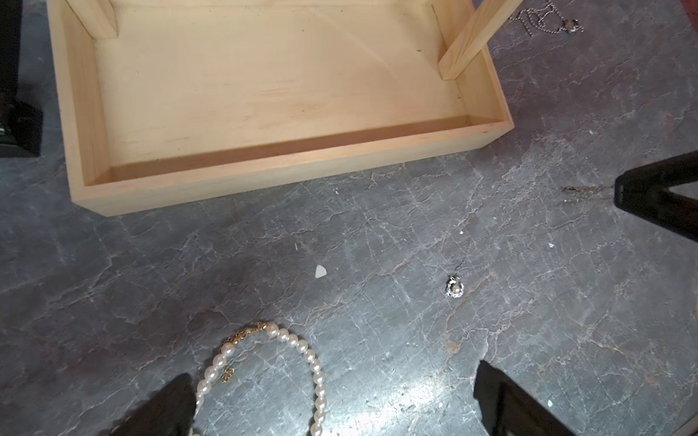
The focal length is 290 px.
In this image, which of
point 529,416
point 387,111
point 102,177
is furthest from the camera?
point 387,111

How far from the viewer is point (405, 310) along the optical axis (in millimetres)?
224

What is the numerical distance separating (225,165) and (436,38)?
0.770ft

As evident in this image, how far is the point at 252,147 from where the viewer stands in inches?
8.34

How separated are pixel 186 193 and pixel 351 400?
16.9cm

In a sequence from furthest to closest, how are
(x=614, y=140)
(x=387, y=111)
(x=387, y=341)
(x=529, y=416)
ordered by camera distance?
(x=614, y=140) > (x=387, y=111) > (x=387, y=341) > (x=529, y=416)

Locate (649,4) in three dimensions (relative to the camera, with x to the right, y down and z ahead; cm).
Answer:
(40.0, -26.6, 40.4)

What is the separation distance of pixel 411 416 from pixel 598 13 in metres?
0.478

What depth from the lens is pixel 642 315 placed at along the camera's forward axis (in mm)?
292

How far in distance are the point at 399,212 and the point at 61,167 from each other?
0.233 meters

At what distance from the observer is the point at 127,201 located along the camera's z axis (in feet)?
0.541

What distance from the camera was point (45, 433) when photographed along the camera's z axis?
0.496 feet

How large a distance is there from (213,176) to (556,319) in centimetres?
29.9

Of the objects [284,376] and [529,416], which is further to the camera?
[284,376]

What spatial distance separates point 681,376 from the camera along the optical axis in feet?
0.953

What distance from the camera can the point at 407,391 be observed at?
0.212 meters

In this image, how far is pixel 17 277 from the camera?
0.160 meters

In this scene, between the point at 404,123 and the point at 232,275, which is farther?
the point at 404,123

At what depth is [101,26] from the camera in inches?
7.37

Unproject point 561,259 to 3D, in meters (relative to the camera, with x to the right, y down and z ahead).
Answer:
(0.197, 0.036, 0.277)

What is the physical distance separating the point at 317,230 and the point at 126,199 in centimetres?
11.8

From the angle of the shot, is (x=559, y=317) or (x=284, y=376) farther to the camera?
(x=559, y=317)

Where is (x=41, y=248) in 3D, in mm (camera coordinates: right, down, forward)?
(-184, 17, 166)
